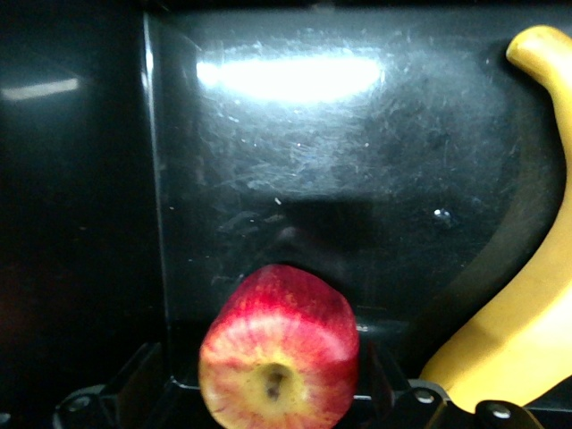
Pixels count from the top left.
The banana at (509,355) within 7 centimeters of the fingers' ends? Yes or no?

No.

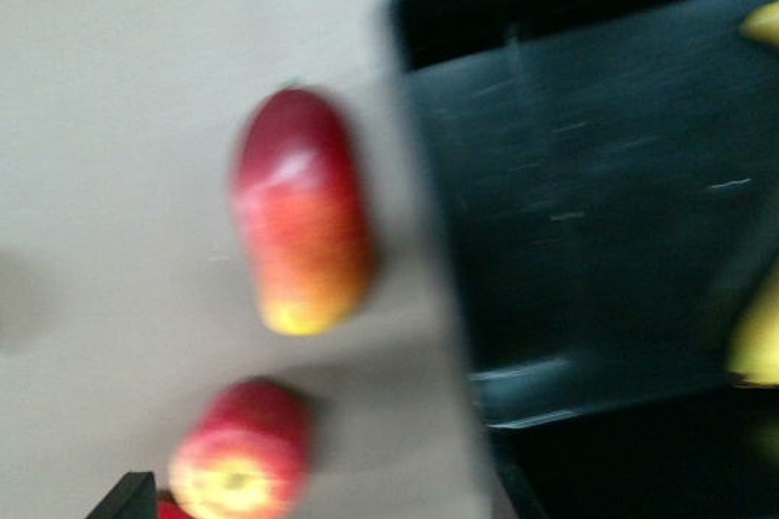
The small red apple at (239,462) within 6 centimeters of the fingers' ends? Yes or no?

No.

